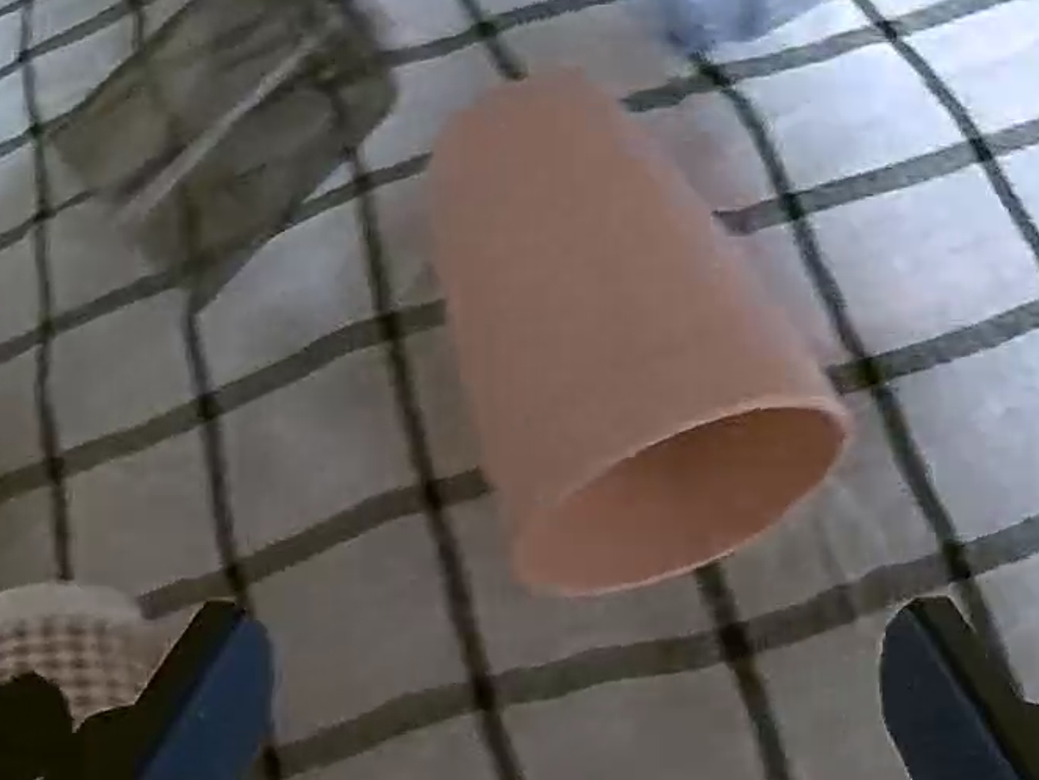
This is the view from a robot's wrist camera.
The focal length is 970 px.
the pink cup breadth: 6.5 cm.
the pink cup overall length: 12.4 cm.
